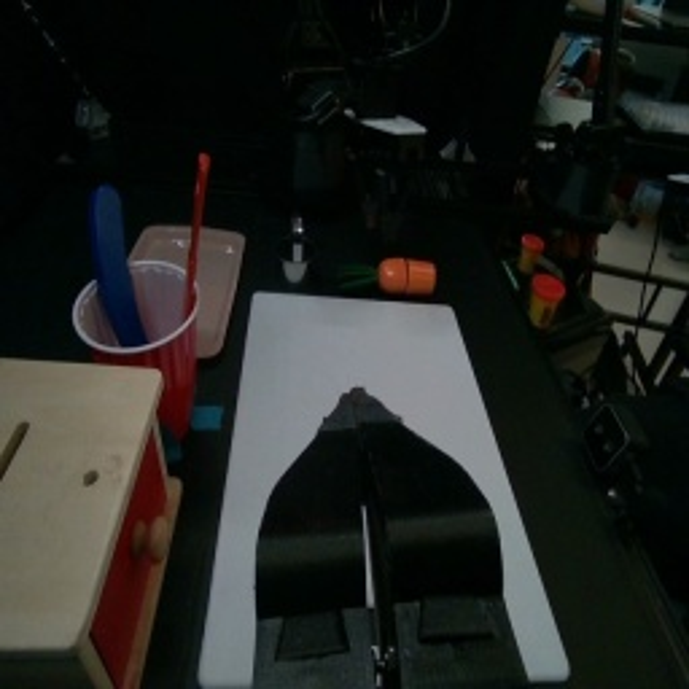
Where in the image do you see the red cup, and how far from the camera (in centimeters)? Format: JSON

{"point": [141, 313], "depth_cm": 39.1}

